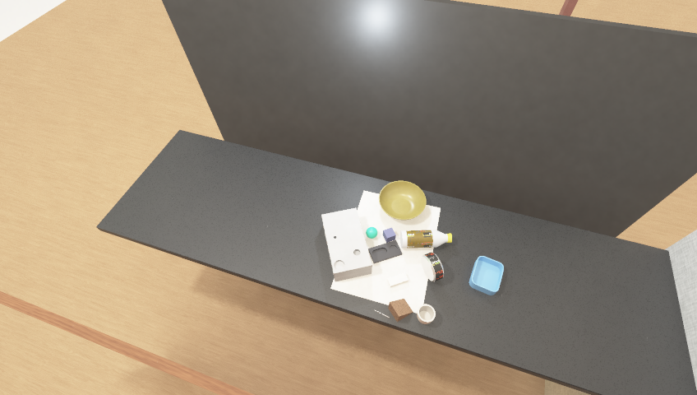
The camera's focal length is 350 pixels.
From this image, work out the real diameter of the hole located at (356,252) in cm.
Approximately 2.2 cm.
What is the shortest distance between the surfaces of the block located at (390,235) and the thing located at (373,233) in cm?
Approximately 1.8 cm.
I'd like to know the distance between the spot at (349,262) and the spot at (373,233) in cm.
Approximately 14.4 cm.
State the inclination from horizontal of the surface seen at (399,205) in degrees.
Approximately 0°.
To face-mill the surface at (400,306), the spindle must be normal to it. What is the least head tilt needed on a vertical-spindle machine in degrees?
Approximately 44°.
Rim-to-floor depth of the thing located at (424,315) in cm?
Approximately 3.6 cm.
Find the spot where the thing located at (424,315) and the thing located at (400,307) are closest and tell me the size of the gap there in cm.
Approximately 1.5 cm.
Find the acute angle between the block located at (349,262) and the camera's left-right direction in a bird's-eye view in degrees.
Approximately 77°.
